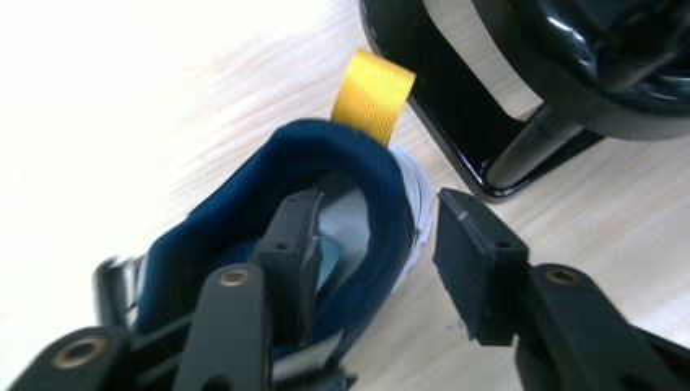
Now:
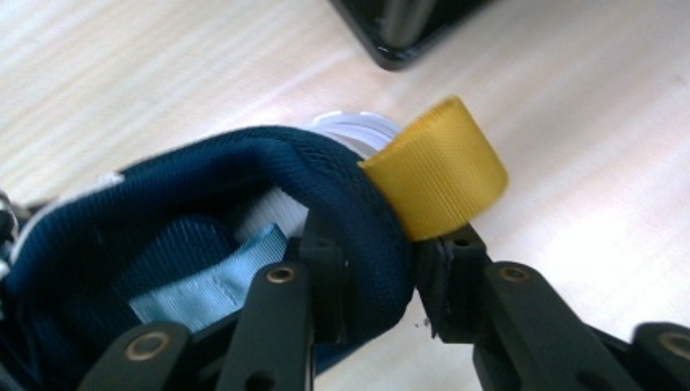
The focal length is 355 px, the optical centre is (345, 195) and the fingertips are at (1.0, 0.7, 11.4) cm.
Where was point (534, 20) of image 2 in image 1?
[616, 168]
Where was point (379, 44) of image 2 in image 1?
[480, 181]
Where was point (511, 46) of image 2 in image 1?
[595, 189]
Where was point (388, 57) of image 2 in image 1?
[485, 192]
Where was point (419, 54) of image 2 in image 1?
[512, 192]
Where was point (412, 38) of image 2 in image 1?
[514, 182]
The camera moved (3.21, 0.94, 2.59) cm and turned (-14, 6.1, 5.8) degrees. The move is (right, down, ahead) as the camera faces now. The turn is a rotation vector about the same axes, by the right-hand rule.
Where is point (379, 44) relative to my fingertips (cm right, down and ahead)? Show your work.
Same point in image 1: (480, 181)
Lens distortion: small
With the camera's turn undone = (480, 181) rotated by (14, -6.1, -5.8) degrees = (437, 81)
Disparity in x = 437 - 379 = 58 px
Pixels from centre = 437 - 345 = 92 px
Depth = (focal length * move right - pixels from centre * move ahead) / disparity = (355 * 3.21 - 92 * 2.59) / 58 = (1139.55 - 238.28) / 58 = 901.27 / 58 = 15.5 cm
Right of the camera = (x - centre x) * depth / focal length = (379 - 345) * 15.5 / 355 = 1.5 cm
Down from the camera = (y - centre y) * depth / focal length = (44 - 195) * 15.5 / 355 = -6.6 cm
From the fingertips = (right, down, depth) - fingertips = (1.5, -6.6, 15.5) - (1.0, 0.7, 11.4) = (0.5, -7.3, 4.1) cm
Between the fingers? no
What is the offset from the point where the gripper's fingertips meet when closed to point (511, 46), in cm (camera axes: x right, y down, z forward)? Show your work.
Same point in image 1: (595, 189)
Lens distortion: small
With the camera's turn undone = (595, 189) rotated by (14, -6.1, -5.8) degrees = (545, 80)
Disparity in x = 545 - 511 = 34 px
Pixels from centre = 545 - 345 = 200 px
Depth = (focal length * move right - pixels from centre * move ahead) / disparity = (355 * 3.21 - 200 * 2.59) / 34 = (1139.55 - 518) / 34 = 621.55 / 34 = 18.3 cm
Right of the camera: about 8.7 cm
Down from the camera: about -7.8 cm
From the fingertips = (right, down, depth) - fingertips = (8.7, -7.8, 18.3) - (1.0, 0.7, 11.4) = (7.7, -8.5, 6.9) cm
Between the fingers? no
